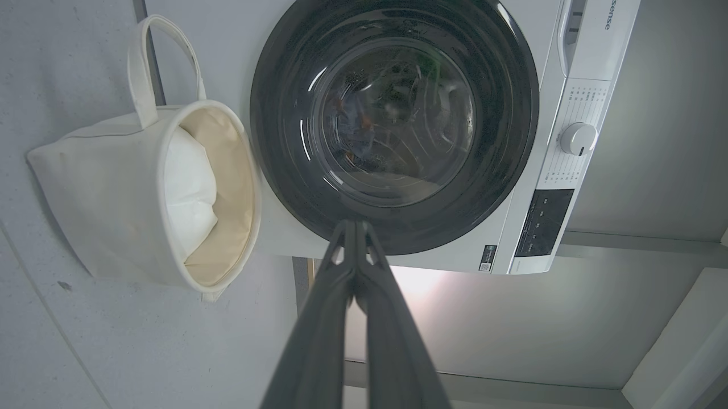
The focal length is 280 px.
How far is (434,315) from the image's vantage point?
1117mm

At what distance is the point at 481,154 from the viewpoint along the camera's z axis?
1.577 feet

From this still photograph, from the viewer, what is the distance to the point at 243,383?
100.4 centimetres

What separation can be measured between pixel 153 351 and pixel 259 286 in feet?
1.671

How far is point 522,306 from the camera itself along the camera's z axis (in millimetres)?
1042

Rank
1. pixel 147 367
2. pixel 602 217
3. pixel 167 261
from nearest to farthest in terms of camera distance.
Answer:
pixel 167 261, pixel 147 367, pixel 602 217

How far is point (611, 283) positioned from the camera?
0.947 metres

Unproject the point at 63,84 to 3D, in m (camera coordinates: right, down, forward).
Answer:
(-0.435, -0.165, 0.372)

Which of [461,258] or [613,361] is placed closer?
[461,258]

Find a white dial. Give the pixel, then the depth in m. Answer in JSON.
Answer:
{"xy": [578, 138], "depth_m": 0.454}

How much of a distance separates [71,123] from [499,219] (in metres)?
0.728

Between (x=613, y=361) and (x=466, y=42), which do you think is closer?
(x=466, y=42)

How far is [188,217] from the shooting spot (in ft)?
1.661

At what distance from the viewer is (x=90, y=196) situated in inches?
12.84

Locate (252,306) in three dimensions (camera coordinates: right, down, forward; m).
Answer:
(-0.423, 0.418, 1.049)

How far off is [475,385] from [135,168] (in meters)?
1.498

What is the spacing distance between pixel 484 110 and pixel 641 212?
84.4 centimetres

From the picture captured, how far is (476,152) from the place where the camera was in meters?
0.486
